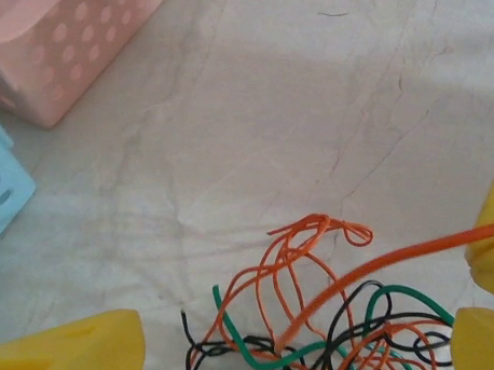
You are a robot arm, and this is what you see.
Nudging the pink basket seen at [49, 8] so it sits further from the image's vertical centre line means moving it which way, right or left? left
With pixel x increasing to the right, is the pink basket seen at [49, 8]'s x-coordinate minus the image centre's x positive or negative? negative
